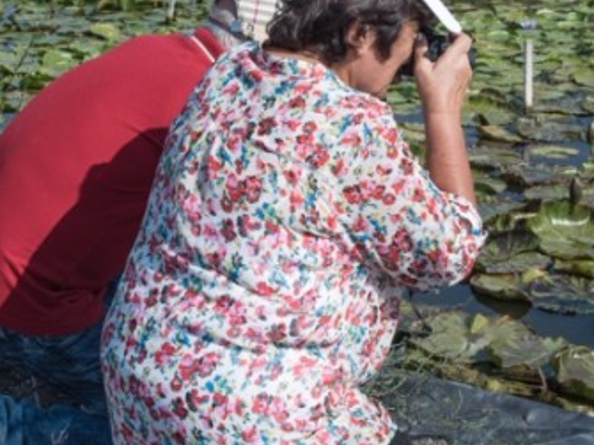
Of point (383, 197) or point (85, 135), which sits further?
point (85, 135)

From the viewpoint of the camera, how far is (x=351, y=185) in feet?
6.22

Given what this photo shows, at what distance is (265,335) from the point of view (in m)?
1.93

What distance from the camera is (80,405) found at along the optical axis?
2.64 meters

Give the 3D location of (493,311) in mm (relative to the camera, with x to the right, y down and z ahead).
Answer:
(497, 224, 3547)

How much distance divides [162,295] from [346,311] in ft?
0.85

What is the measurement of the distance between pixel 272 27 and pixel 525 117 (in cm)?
305

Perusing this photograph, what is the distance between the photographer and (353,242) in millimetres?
1944

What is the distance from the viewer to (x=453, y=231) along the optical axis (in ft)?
6.32

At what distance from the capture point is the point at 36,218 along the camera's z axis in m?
2.39

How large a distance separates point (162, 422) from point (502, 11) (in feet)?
16.3

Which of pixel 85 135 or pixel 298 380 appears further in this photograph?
pixel 85 135

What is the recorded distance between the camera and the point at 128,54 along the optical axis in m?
2.42

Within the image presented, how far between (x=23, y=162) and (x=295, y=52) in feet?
2.10

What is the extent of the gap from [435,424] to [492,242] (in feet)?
3.84

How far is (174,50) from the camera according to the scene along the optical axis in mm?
2394

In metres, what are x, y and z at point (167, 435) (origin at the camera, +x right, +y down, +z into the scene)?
(-0.18, 0.29, 1.96)

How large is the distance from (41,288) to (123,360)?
501 millimetres

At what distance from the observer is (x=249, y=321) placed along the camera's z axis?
1.92m

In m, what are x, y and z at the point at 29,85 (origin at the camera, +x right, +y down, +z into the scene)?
(-1.00, -0.51, 5.28)
